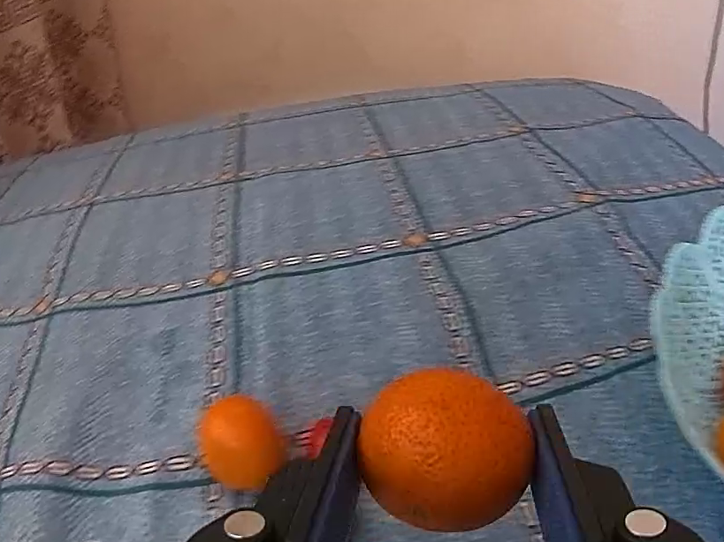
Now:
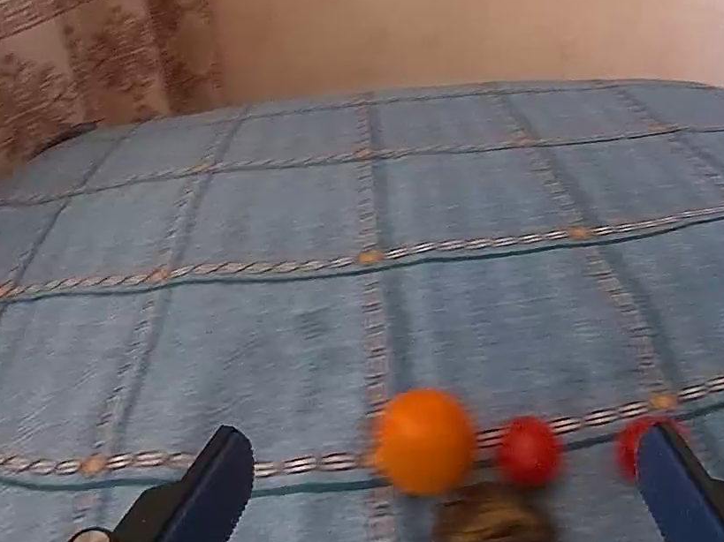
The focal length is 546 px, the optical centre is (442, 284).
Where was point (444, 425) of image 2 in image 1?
[253, 428]
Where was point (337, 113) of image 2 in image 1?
[210, 137]
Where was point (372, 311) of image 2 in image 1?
[217, 327]
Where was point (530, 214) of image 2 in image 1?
[372, 224]
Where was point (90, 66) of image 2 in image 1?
out of view
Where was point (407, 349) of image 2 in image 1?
[243, 360]
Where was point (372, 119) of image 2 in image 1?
[241, 141]
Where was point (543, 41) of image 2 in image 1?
[435, 45]
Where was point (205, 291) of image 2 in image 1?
[80, 318]
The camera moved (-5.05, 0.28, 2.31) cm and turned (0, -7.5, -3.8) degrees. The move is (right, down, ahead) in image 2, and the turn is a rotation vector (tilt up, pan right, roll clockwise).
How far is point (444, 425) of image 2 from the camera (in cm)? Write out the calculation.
In image 1: (253, 428)
Lens distortion: too large to triangulate
Depth ~ 17.2 cm
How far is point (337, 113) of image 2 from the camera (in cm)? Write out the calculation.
In image 1: (210, 137)
Lens distortion: too large to triangulate
Depth ~ 45.7 cm
